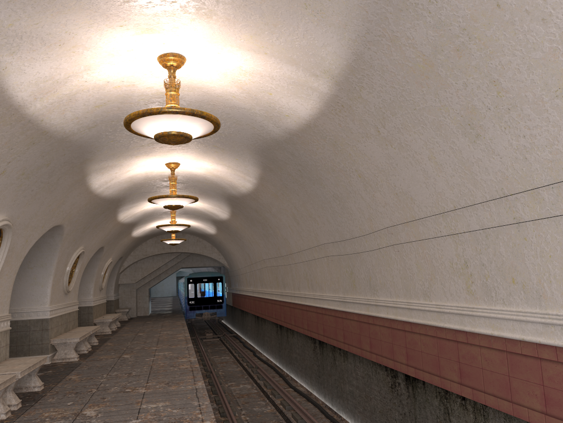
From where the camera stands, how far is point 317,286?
394 inches

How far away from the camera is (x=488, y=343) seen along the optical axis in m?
4.62

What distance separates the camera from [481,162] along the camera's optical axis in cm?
415

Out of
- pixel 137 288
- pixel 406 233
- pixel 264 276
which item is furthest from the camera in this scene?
pixel 137 288

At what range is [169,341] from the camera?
44.3 ft

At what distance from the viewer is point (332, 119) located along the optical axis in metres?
5.69

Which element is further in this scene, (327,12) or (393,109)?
(393,109)

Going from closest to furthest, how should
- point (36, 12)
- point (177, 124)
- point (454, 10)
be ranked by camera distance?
1. point (454, 10)
2. point (36, 12)
3. point (177, 124)

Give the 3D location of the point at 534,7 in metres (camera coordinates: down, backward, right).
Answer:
(-1.22, -2.91, 1.51)

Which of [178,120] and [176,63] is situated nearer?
[178,120]

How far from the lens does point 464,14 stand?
330cm

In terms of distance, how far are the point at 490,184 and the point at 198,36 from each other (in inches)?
121

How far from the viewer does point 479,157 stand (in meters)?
4.15

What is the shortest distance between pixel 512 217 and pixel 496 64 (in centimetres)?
133

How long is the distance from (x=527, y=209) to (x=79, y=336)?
10250mm

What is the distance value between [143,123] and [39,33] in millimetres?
1203

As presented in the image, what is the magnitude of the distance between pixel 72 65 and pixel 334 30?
263 centimetres

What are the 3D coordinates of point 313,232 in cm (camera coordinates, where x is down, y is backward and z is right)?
(39, -928, 60)

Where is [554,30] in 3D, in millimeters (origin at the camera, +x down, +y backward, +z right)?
(-1086, -2923, 1636)

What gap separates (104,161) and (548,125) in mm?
7007

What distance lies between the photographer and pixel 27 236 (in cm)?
817

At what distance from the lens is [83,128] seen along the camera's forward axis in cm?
657

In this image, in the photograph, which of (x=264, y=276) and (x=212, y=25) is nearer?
(x=212, y=25)
